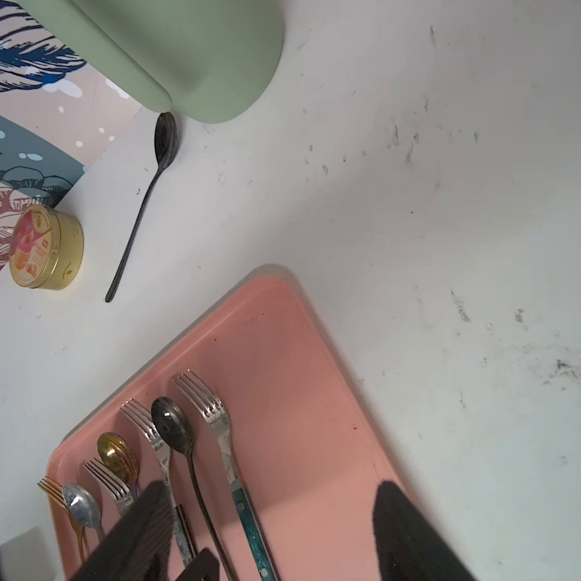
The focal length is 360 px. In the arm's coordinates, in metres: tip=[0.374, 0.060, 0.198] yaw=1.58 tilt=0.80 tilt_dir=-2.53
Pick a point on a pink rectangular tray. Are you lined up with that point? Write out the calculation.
Pink rectangular tray: at (314, 464)
Where the gripper would land if lowered vertically: (406, 414)
Error right in the image ~ -0.070 m
Error up in the image ~ -0.039 m
Image right, in the arm's axes = (cos(yaw), sin(yaw)) = (cos(1.58), sin(1.58)) = (-0.009, 1.000)
Image up, in the arm's axes = (-sin(yaw), cos(yaw)) = (-1.000, -0.009)
Move = error right * image right + error up * image up = -0.070 * (-0.009, 1.000) + (-0.039) * (-1.000, -0.009) = (0.040, -0.070) m
New position = tip + move = (0.374, 0.060) + (0.040, -0.070) = (0.414, -0.010) m
Distance to move = sqrt(0.040**2 + (-0.070)**2) = 0.081 m
Lined up (within 0.02 m)? 0.081 >= 0.02, so no
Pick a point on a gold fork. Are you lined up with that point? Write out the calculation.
Gold fork: at (47, 484)
Where the gripper would land if lowered vertically: (406, 414)
Error right in the image ~ -0.402 m
Error up in the image ~ -0.103 m
Image right, in the arm's axes = (cos(yaw), sin(yaw)) = (cos(1.58), sin(1.58)) = (-0.009, 1.000)
Image up, in the arm's axes = (-sin(yaw), cos(yaw)) = (-1.000, -0.009)
Move = error right * image right + error up * image up = -0.402 * (-0.009, 1.000) + (-0.103) * (-1.000, -0.009) = (0.107, -0.401) m
New position = tip + move = (0.374, 0.060) + (0.107, -0.401) = (0.481, -0.341) m
Distance to move = sqrt(0.107**2 + (-0.401)**2) = 0.415 m
Lined up (within 0.02 m)? 0.415 >= 0.02, so no
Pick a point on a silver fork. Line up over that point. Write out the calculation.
Silver fork: at (191, 385)
Where the gripper would land if lowered vertically: (406, 414)
Error right in the image ~ -0.196 m
Error up in the image ~ 0.011 m
Image right, in the arm's axes = (cos(yaw), sin(yaw)) = (cos(1.58), sin(1.58)) = (-0.009, 1.000)
Image up, in the arm's axes = (-sin(yaw), cos(yaw)) = (-1.000, -0.009)
Move = error right * image right + error up * image up = -0.196 * (-0.009, 1.000) + 0.011 * (-1.000, -0.009) = (-0.009, -0.196) m
New position = tip + move = (0.374, 0.060) + (-0.009, -0.196) = (0.365, -0.136) m
Distance to move = sqrt((-0.009)**2 + (-0.196)**2) = 0.196 m
Lined up before moving (within 0.02 m)? 0.196 >= 0.02, so no
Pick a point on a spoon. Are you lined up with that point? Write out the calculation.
Spoon: at (166, 132)
Where the gripper would land if lowered vertically: (406, 414)
Error right in the image ~ -0.229 m
Error up in the image ~ 0.257 m
Image right, in the arm's axes = (cos(yaw), sin(yaw)) = (cos(1.58), sin(1.58)) = (-0.009, 1.000)
Image up, in the arm's axes = (-sin(yaw), cos(yaw)) = (-1.000, -0.009)
Move = error right * image right + error up * image up = -0.229 * (-0.009, 1.000) + 0.257 * (-1.000, -0.009) = (-0.255, -0.231) m
New position = tip + move = (0.374, 0.060) + (-0.255, -0.231) = (0.119, -0.171) m
Distance to move = sqrt((-0.255)**2 + (-0.231)**2) = 0.344 m
Lined up (within 0.02 m)? 0.344 >= 0.02, so no
